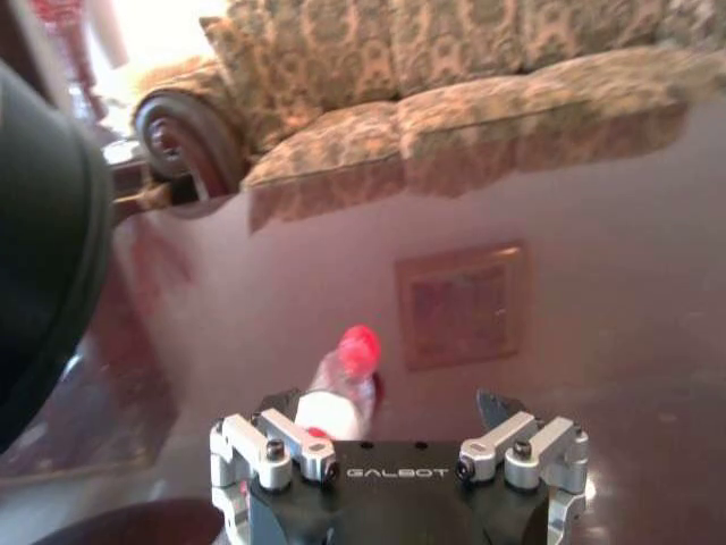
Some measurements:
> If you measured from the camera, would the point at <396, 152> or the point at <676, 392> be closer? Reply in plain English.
In the comparison between the point at <396, 152> and the point at <676, 392>, the closer to the camera is the point at <676, 392>.
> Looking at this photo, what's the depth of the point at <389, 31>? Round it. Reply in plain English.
The point at <389, 31> is at a depth of 158 cm.
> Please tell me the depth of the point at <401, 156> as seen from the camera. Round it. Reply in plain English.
The estimated depth of the point at <401, 156> from the camera is 114 cm.
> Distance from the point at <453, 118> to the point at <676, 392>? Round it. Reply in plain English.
The distance of the point at <676, 392> from the point at <453, 118> is about 94 cm.
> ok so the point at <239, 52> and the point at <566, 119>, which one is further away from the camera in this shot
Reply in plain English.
Ranking the point at <239, 52> and the point at <566, 119> by depth, the farther comes out as the point at <239, 52>.
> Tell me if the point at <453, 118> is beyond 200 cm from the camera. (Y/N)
N
